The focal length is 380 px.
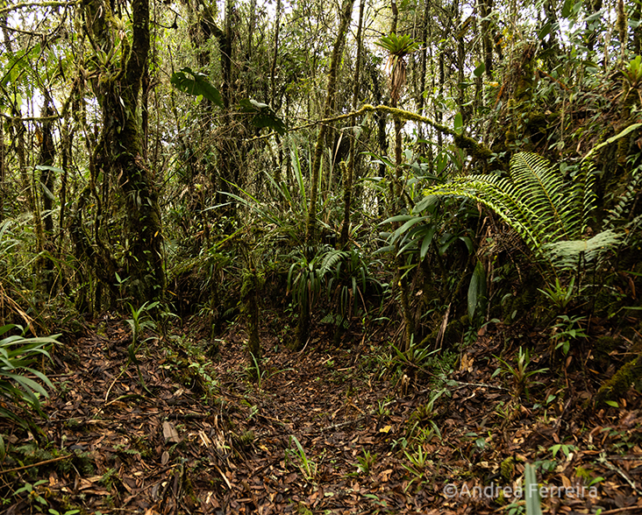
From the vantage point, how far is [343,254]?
142 inches

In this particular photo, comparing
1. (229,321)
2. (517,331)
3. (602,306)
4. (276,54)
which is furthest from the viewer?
(276,54)

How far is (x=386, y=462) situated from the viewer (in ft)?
6.63

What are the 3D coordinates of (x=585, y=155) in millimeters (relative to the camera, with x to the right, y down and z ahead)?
(1618, -625, 2295)

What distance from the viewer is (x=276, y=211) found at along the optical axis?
4.34 meters

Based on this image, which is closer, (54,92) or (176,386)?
(176,386)

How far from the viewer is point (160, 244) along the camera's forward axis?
2805mm

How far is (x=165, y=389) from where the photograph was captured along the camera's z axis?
2.22 meters

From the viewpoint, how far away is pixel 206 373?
8.78 ft

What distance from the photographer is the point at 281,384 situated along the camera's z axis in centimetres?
316

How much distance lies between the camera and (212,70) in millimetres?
4914

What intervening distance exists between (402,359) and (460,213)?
3.84ft

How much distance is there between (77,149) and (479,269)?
3279mm

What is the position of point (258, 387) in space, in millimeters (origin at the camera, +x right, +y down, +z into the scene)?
(-506, 1051, 3027)

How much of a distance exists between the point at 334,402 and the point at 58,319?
1935 millimetres

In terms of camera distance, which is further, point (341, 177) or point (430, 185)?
point (341, 177)

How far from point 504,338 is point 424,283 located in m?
0.78

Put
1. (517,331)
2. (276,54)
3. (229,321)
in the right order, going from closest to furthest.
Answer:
(517,331) < (229,321) < (276,54)

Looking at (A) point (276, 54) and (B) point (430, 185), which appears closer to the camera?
(B) point (430, 185)

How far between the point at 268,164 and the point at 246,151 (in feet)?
1.35

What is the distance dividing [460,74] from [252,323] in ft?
12.7

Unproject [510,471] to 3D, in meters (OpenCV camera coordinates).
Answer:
(0.78, 0.88, 1.54)

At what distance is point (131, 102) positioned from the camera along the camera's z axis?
2.71 m
